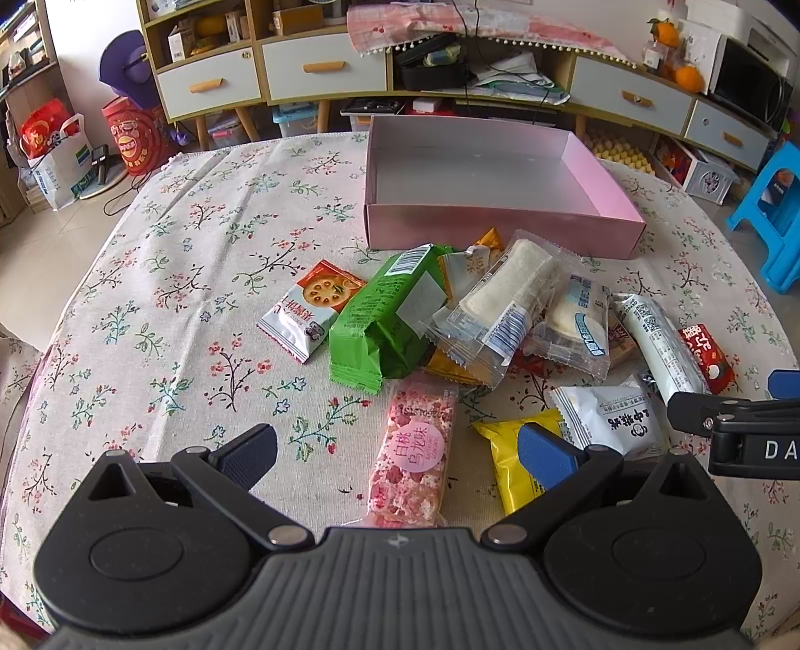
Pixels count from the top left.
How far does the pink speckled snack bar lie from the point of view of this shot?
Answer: roughly 17.6 cm
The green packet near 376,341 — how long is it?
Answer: roughly 10.3 cm
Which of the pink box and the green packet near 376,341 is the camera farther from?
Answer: the pink box
